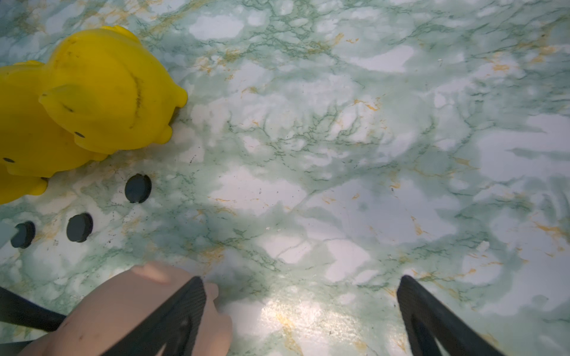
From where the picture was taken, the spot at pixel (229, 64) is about 26.1cm away.
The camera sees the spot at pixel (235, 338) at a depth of 19.9cm.
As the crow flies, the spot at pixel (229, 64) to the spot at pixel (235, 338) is 29.6cm.
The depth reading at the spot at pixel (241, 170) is 23.1cm.
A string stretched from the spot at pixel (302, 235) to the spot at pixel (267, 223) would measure 3.9cm.
